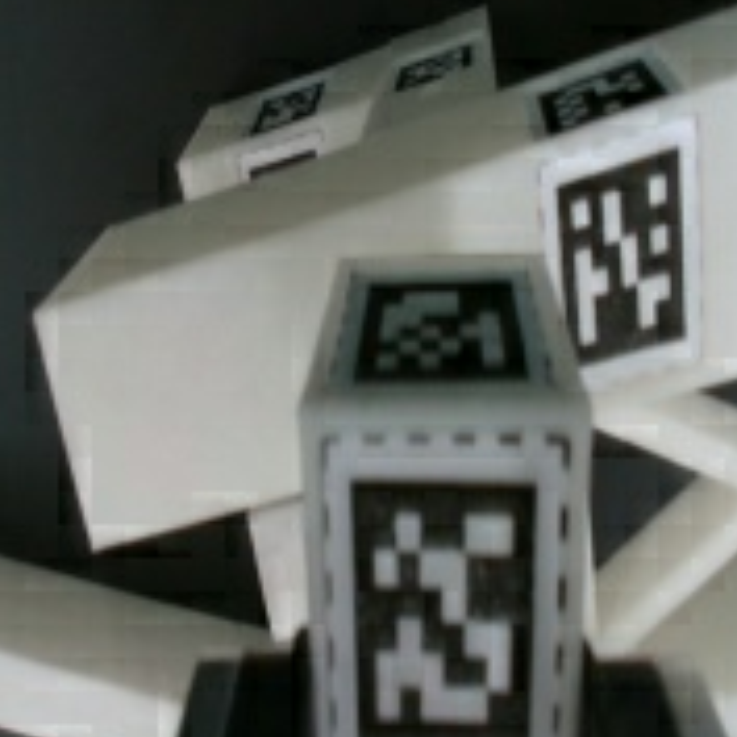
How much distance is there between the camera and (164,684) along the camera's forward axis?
243 mm

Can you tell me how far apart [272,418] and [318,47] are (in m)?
0.102

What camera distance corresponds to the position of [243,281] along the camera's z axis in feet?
0.400

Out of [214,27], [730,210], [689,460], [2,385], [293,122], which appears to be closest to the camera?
[730,210]

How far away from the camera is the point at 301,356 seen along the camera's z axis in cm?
12.4

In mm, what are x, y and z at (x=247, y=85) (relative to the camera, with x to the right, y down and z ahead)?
(-39, -52, 215)

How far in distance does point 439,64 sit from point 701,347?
0.081 metres

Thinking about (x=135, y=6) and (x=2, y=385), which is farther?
(x=2, y=385)

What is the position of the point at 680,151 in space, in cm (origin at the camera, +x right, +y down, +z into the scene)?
(5.0, -1.9, 10.3)

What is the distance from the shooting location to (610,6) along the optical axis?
0.194 metres

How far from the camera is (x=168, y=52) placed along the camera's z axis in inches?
8.48

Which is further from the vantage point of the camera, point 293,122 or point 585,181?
point 293,122

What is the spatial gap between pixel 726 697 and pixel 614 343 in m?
0.055

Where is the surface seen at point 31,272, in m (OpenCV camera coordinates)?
(-0.120, -0.019, 0.240)

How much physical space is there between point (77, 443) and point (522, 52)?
0.459 feet

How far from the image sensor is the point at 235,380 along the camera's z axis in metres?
0.127

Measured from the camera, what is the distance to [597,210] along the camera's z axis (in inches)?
4.22

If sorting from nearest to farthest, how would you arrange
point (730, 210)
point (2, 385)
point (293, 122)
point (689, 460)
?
point (730, 210) → point (689, 460) → point (293, 122) → point (2, 385)

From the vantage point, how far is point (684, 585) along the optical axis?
13.5 centimetres

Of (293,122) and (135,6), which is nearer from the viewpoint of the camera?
(293,122)

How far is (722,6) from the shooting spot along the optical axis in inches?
7.50

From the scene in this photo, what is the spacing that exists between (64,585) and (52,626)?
11 mm

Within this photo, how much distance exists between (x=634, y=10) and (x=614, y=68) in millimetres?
86
